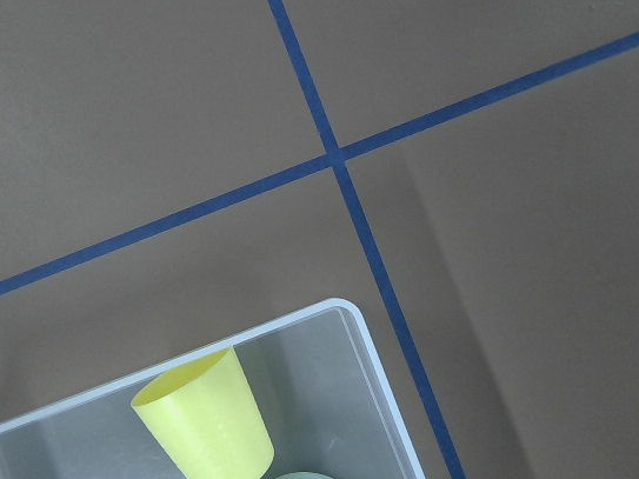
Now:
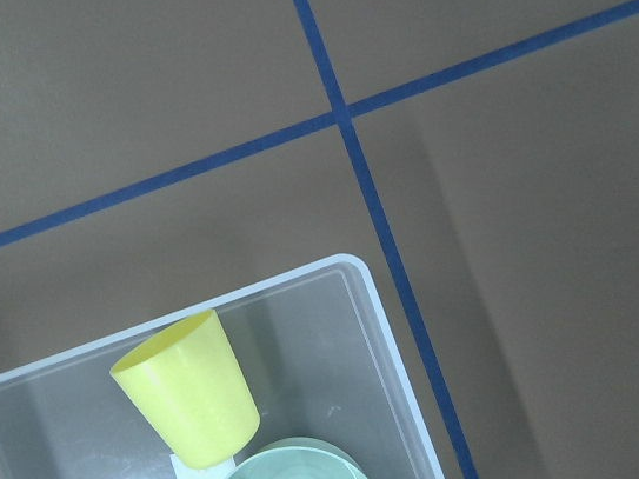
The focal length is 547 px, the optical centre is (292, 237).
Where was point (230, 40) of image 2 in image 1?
[227, 89]
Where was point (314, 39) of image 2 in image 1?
[308, 87]
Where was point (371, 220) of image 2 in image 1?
[366, 259]
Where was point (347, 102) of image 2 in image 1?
[340, 146]
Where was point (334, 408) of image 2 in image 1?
[336, 443]
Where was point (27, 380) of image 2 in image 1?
[38, 420]
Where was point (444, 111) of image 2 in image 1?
[434, 152]
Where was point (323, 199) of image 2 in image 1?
[319, 239]
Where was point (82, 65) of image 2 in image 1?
[88, 116]
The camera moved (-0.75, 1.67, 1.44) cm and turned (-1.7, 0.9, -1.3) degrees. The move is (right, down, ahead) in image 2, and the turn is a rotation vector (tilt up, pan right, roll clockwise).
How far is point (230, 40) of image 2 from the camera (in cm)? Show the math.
Match in image 1: (227, 89)
Lens distortion: small
Corrected for the turn = (227, 89) rotated by (1.7, -0.9, 1.3) degrees = (221, 70)
Shift in y = 70 - 40 = 30 px
Pixels from centre = 70 - 237 = -167 px
Depth = (focal length * move down - pixels from centre * move ahead) / shift = (547 * 1.67 - (-167) * 1.44) / 30 = (913.49 - (-240.48)) / 30 = 1153.97 / 30 = 38.5 cm
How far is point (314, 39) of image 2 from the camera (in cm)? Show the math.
Match in image 1: (308, 87)
Lens distortion: small
Corrected for the turn = (308, 87) rotated by (1.7, -0.9, 1.3) degrees = (303, 70)
Shift in y = 70 - 39 = 31 px
Pixels from centre = 70 - 237 = -167 px
Depth = (focal length * move down - pixels from centre * move ahead) / shift = (547 * 1.67 - (-167) * 1.44) / 31 = (913.49 - (-240.48)) / 31 = 1153.97 / 31 = 37.2 cm
